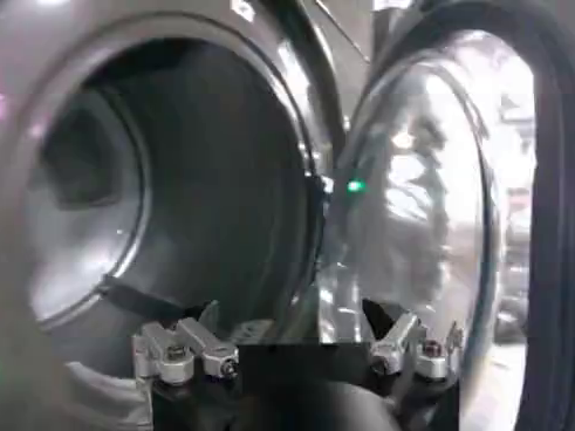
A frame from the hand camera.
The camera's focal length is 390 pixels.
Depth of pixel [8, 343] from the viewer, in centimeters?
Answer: Estimated at 27.2 centimeters.
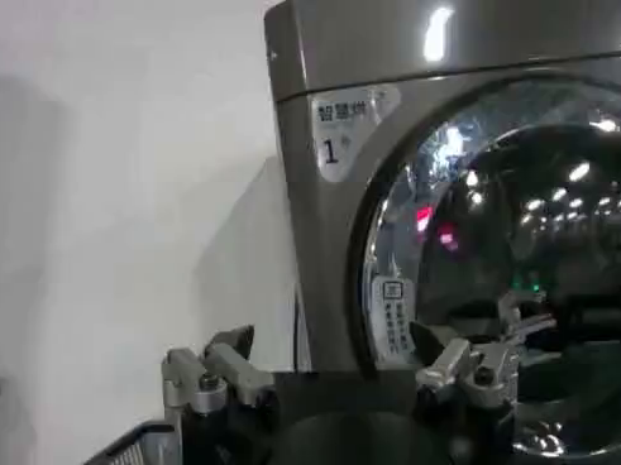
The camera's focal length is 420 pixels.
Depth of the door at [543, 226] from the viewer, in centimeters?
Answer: Estimated at 59.7 centimeters.
